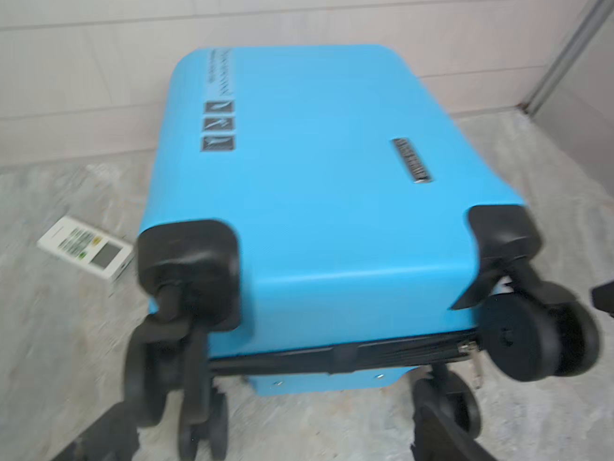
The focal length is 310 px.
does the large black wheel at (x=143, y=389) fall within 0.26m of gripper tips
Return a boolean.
True

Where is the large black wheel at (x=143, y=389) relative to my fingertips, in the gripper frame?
Left: 0.072m / down: 0.063m / forward: 0.061m

